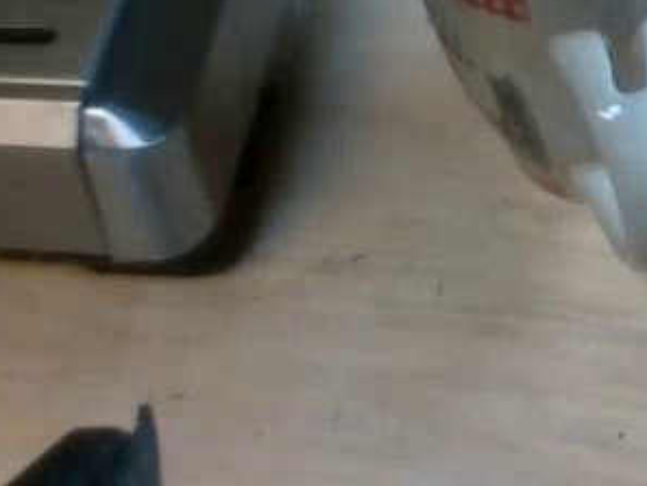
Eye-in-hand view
Q: Which is more close to camera, the spot at column 460, row 42 or the spot at column 288, row 203?
A: Depth-wise, of the spot at column 460, row 42 and the spot at column 288, row 203, the nearer is the spot at column 460, row 42.
Q: Which is more close to camera, the spot at column 473, row 96 or the spot at column 597, row 55?
A: Depth-wise, of the spot at column 473, row 96 and the spot at column 597, row 55, the nearer is the spot at column 597, row 55.
Q: Find out if the spot at column 181, row 456 is farther than 0.2 meters from the camera
Write 1 for yes and 0 for no.
A: 1
Q: Give the depth of the spot at column 240, row 35 relative to the camera.
A: The distance between the lens and the spot at column 240, row 35 is 0.35 meters.
Q: Work out how far the spot at column 539, row 295 is from the camera's viewpoint.
A: Relative to the camera, the spot at column 539, row 295 sits at a depth of 0.33 meters.
